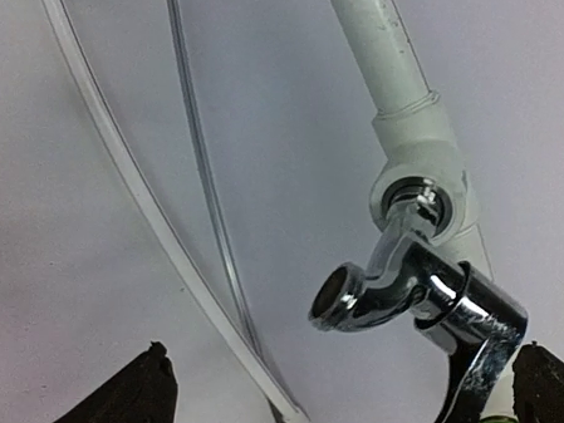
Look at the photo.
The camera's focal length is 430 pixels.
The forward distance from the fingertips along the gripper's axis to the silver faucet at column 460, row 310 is 3.1 centimeters.
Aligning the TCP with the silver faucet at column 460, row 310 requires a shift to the right.
